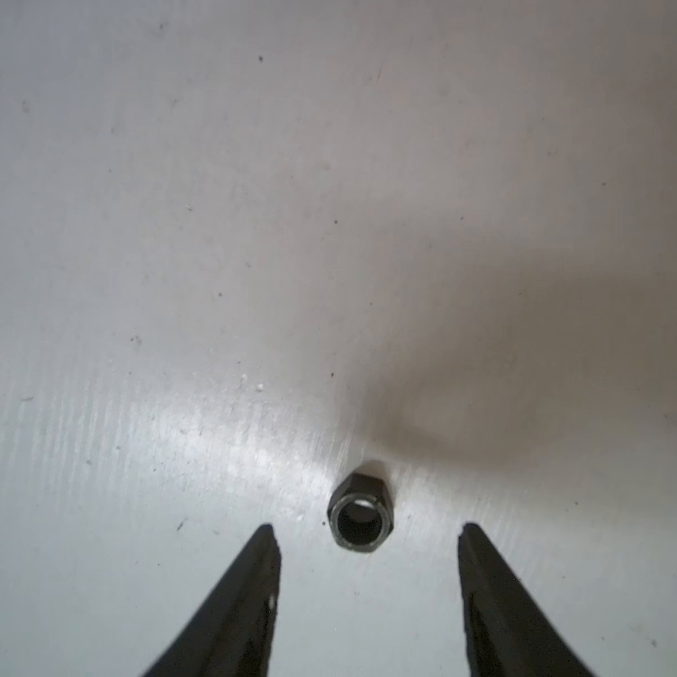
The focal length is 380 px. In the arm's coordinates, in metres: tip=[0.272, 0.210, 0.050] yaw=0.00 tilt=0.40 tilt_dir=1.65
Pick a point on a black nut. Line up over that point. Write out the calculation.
Black nut: pixel (361, 506)
Where the gripper would land: (370, 484)
Gap right in the image ~ -0.003 m
Gap up in the image ~ -0.010 m
Image right, in the arm's axes = (cos(yaw), sin(yaw)) = (cos(0.00), sin(0.00)) = (1.000, 0.000)
Image up, in the arm's axes = (-sin(yaw), cos(yaw)) = (0.000, 1.000)
Move = gap right * image right + gap up * image up = -0.003 * (1.000, 0.000) + (-0.010) * (0.000, 1.000) = (-0.003, -0.010) m
Goal = tip + move = (0.272, 0.210) + (-0.003, -0.010) = (0.269, 0.200) m
Length of the move = sqrt((-0.003)**2 + (-0.010)**2) = 0.010 m
Lined up already (within 0.02 m)? 0.010 < 0.02, so yes
